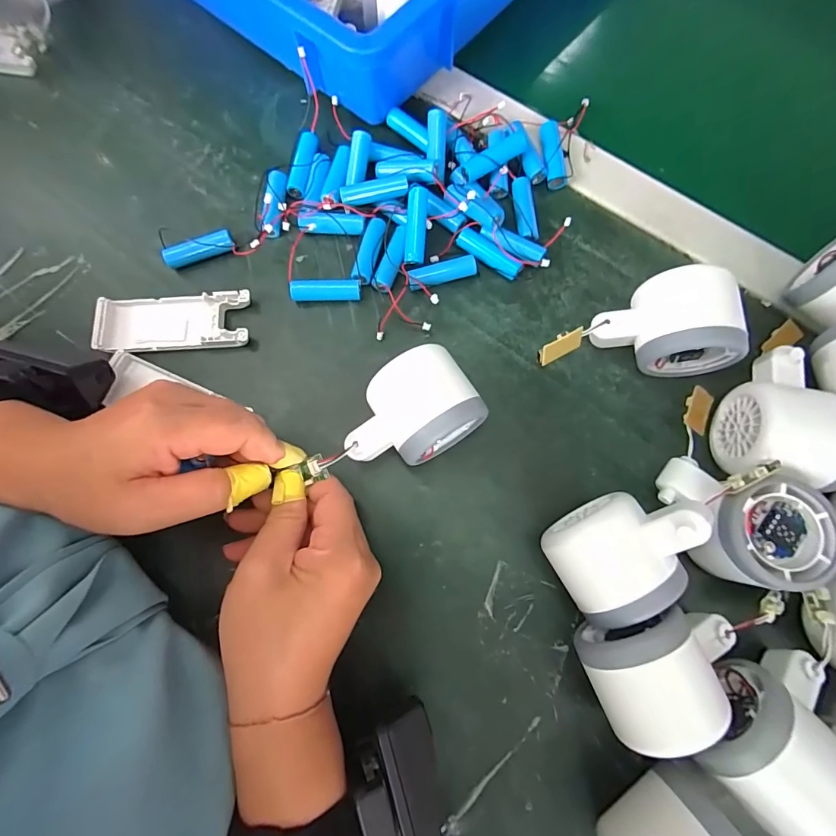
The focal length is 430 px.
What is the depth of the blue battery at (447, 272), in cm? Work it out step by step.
Opposite edges: (408, 281), (476, 263)
Real size: about 5.0 cm
Size in pixels = sqrt((476 - 408)^2 + (281 - 263)^2) = 70 px
Depth = focal length * real size / size in pixels = 430 * 5.0 / 70 = 30.7 cm
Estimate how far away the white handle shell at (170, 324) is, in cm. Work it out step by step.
Opposite edges: (91, 338), (247, 329)
Real size: about 11.1 cm
Size in pixels = sqrt((247 - 91)^2 + (338 - 329)^2) = 156 px
Depth = focal length * real size / size in pixels = 430 * 11.1 / 156 = 30.6 cm
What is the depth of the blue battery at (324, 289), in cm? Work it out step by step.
Opposite edges: (289, 291), (361, 290)
Real size: about 5.2 cm
Size in pixels = sqrt((361 - 289)^2 + (291 - 290)^2) = 72 px
Depth = focal length * real size / size in pixels = 430 * 5.2 / 72 = 31.1 cm
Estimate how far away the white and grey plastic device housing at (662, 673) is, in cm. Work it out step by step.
Opposite edges: (578, 628), (724, 736)
Real size: about 9.7 cm
Size in pixels = sqrt((724 - 578)^2 + (736 - 628)^2) = 182 px
Depth = focal length * real size / size in pixels = 430 * 9.7 / 182 = 22.9 cm
